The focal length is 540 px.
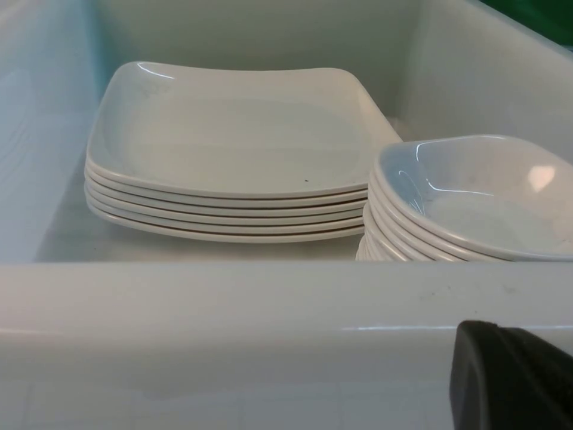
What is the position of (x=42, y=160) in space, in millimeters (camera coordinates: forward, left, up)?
(391, 174, 39)

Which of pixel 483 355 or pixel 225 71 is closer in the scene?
pixel 483 355

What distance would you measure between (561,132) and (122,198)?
28.9 cm

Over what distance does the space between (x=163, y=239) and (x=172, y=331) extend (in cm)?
27.9

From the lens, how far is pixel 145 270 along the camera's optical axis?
0.129 meters

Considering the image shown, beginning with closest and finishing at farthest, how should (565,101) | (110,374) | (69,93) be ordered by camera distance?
1. (110,374)
2. (565,101)
3. (69,93)

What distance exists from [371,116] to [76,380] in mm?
384

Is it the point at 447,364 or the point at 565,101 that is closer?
the point at 447,364

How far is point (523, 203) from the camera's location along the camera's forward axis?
0.311m

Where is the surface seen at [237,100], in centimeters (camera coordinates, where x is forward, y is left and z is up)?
(50.4, 4.6, 10.7)

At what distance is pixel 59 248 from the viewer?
14.94 inches

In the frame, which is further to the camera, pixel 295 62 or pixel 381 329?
pixel 295 62

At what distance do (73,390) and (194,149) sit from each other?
323 mm

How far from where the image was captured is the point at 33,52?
380mm

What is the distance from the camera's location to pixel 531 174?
0.314 meters

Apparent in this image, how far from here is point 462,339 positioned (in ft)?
0.344

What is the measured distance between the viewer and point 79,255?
1.236 feet

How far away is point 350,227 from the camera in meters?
0.369

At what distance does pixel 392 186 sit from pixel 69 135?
0.294 metres

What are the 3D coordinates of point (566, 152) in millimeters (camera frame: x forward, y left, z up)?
(340, -177, 40)

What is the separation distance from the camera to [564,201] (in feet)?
0.966

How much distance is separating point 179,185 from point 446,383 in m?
0.255

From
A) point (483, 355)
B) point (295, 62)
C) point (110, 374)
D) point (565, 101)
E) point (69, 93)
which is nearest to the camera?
point (483, 355)
